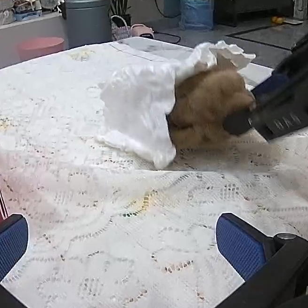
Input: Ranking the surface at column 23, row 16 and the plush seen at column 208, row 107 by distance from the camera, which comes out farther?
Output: the surface at column 23, row 16
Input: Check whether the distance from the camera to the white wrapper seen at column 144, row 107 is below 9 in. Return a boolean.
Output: false
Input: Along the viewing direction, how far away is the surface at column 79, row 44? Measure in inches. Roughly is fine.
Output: 71 in
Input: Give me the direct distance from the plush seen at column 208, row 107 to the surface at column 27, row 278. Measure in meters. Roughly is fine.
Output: 0.19 m
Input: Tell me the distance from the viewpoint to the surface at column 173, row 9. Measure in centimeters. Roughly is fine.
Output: 275 cm
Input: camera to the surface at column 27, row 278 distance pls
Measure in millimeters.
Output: 215 mm
